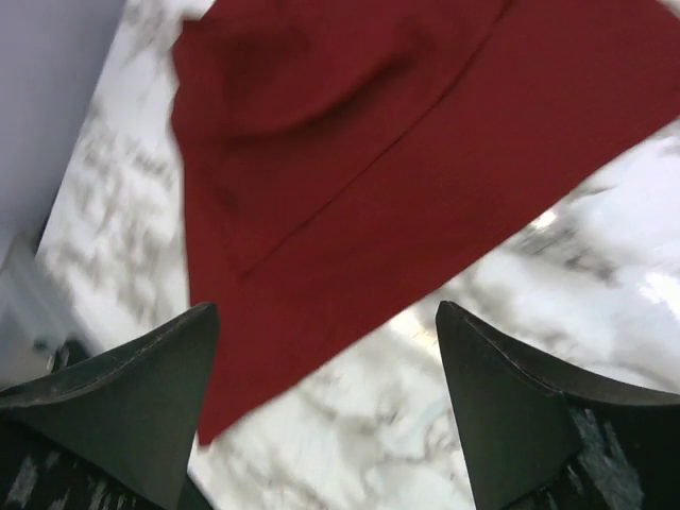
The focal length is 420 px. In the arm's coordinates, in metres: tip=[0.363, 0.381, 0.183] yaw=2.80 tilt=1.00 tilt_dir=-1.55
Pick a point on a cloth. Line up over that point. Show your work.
Cloth: at (369, 142)
Where the gripper would land: (446, 291)
Gap right in the image ≈ -0.056 m
Gap up in the image ≈ 0.112 m
Image right, in the arm's axes = (cos(yaw), sin(yaw)) = (cos(2.80), sin(2.80)) = (-0.942, 0.335)
Image up, in the arm's axes = (-sin(yaw), cos(yaw)) = (-0.335, -0.942)
Move = gap right * image right + gap up * image up = -0.056 * (-0.942, 0.335) + 0.112 * (-0.335, -0.942) = (0.015, -0.124) m
Target = tip + move = (0.363, 0.381) + (0.015, -0.124) = (0.378, 0.257) m
Length of the move = sqrt(0.015^2 + (-0.124)^2) = 0.125 m
Lined up to begin with (within 0.02 m)? 0.125 >= 0.02, so no
